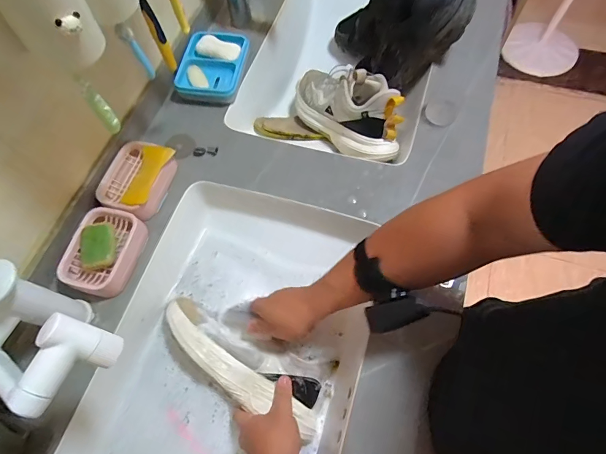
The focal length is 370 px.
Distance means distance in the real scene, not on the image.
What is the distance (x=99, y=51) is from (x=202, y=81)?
33.7cm

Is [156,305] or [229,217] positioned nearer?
[156,305]

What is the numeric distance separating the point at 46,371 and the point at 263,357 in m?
0.294

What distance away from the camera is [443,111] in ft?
2.123

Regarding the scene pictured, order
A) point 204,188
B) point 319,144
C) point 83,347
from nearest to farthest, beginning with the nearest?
1. point 83,347
2. point 204,188
3. point 319,144

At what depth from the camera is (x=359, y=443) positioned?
1.501ft

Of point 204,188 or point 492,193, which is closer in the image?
point 492,193

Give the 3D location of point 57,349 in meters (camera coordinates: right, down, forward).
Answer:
(-0.212, 0.106, 0.323)

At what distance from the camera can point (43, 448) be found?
19.15 inches

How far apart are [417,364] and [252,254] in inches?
12.64

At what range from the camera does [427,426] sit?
46.5 centimetres

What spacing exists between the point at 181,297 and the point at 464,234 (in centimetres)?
44.6

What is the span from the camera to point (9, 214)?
0.482 m

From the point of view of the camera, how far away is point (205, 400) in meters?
0.555

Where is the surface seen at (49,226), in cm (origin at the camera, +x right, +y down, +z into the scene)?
(-36.3, 0.0, 53.4)

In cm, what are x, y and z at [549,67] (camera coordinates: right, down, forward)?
(123.5, -79.6, 186.9)

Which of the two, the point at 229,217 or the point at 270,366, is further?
the point at 229,217

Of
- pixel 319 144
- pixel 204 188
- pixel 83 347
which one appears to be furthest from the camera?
pixel 319 144

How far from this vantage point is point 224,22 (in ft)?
2.615

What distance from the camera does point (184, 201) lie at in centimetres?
62.3

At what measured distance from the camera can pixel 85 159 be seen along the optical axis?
1.904 ft

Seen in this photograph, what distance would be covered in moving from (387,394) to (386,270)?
0.178 meters

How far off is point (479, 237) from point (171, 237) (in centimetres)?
46.4
